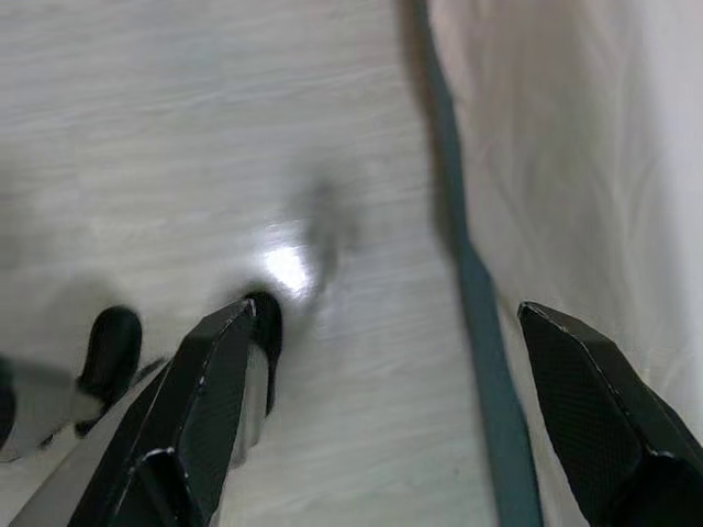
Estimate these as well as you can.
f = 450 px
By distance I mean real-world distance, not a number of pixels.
the spot at pixel column 430, row 221 to the spot at pixel column 509, row 141 straight line:
30.9 cm
distance camera to the spot at pixel column 679, row 223:
27.3 cm
the spot at pixel column 116, row 456 z distance from camera:
6.3 cm
which nearer the spot at pixel column 300, row 217 or the spot at pixel column 509, row 141:
The spot at pixel column 509, row 141
sensor-to-spot at pixel column 149, row 262 distance:
65.2 cm
